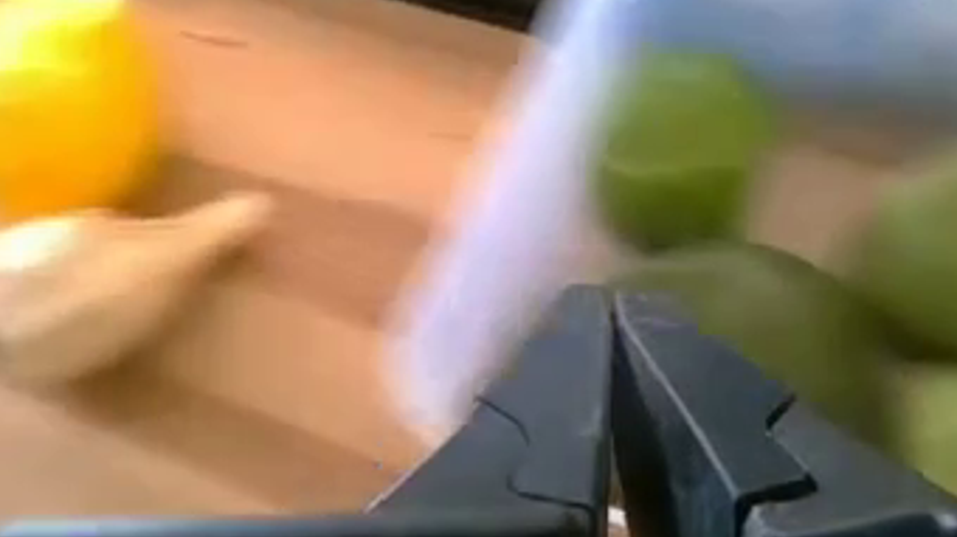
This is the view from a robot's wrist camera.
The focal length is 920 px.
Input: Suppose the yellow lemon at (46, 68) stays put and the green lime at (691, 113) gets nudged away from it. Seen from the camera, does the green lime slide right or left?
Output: right
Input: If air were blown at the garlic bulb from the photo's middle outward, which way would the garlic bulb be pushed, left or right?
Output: left
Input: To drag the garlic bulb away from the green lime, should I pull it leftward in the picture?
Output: yes
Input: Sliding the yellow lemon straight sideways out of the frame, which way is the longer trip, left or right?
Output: right
